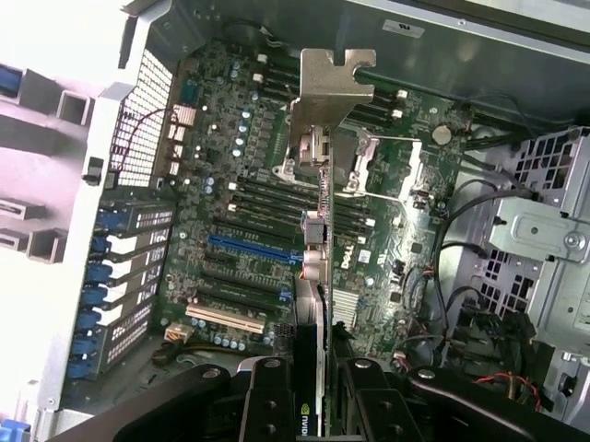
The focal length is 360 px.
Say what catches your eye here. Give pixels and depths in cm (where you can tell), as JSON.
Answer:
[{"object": "motherboard", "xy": [230, 184], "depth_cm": 37.3}, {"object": "gpu", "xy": [317, 230]}, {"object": "silver bracket", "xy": [336, 87], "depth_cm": 12.8}]

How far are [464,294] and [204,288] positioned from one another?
0.288 m

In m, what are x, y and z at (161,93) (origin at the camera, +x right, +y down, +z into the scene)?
(-0.122, -0.122, 0.333)

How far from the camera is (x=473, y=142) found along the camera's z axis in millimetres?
394

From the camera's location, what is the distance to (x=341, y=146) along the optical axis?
15.18 inches

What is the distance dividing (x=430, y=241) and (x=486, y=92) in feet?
0.519

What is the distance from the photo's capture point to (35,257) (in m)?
0.377

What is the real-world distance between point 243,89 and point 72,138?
20.3 centimetres

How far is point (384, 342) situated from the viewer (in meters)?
0.403

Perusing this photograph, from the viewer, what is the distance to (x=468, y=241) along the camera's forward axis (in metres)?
0.406

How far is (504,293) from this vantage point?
0.361 m

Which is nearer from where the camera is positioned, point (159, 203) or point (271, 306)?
point (159, 203)

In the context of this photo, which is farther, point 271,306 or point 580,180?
point 271,306

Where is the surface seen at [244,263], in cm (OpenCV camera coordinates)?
(-5.4, 4.2, 39.8)

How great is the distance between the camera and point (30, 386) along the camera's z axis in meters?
0.292

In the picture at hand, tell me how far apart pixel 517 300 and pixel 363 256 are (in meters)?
0.151

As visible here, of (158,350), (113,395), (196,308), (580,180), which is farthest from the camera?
(196,308)

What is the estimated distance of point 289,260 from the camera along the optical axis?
1.285 feet
